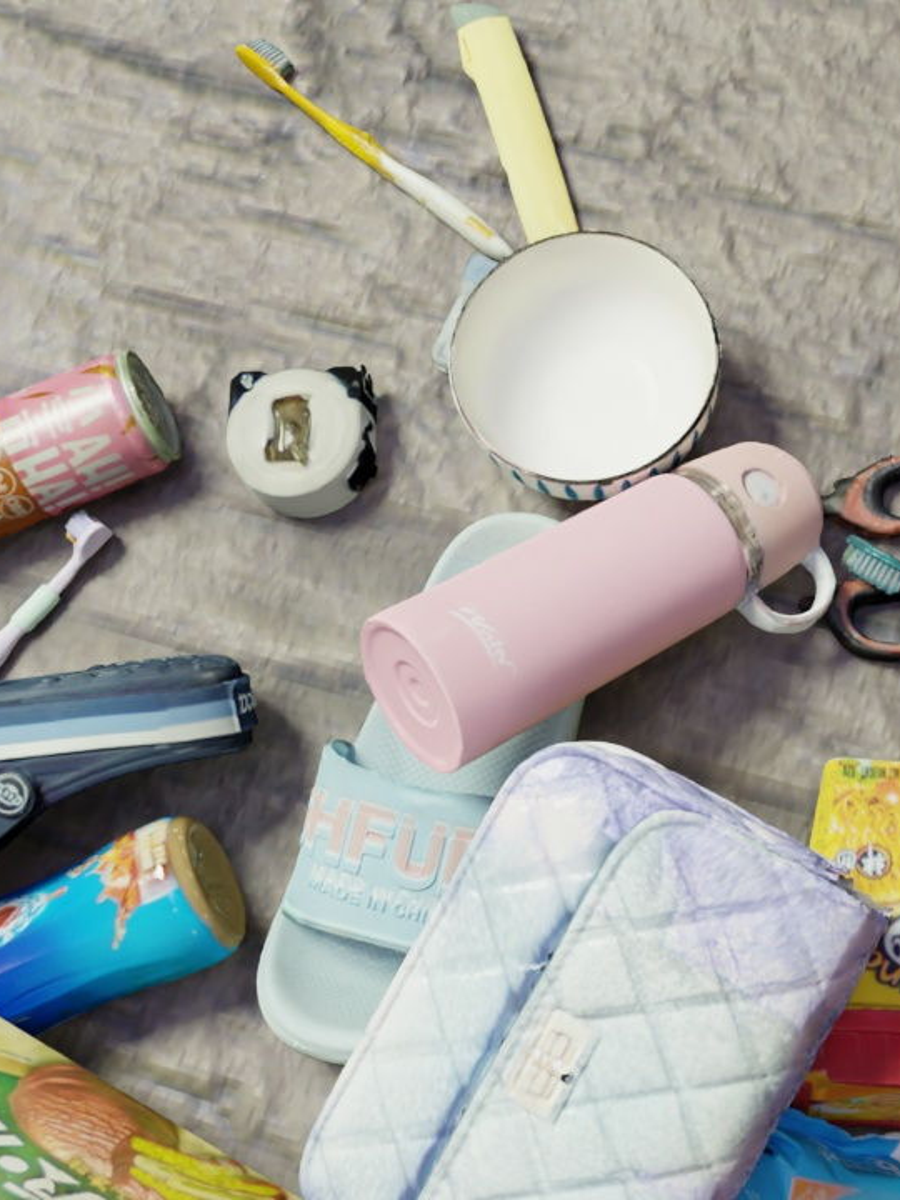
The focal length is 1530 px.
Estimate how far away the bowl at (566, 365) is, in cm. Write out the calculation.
Edges: (446, 365), (719, 365)
Physical size across the view ≈ 12.1 cm
Size in pixels = 719 - 446 = 273 px
Depth = focal length × physical size / size in pixels = 1530 × 12.1 / 273 = 67.8 cm
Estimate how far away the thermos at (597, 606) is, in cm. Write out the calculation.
Edges: (372, 696), (822, 516)
Physical size across the view ≈ 19.4 cm
Size in pixels = √((822 - 372)² + (696 - 516)²) = 485 px
Depth = focal length × physical size / size in pixels = 1530 × 19.4 / 485 = 61.2 cm
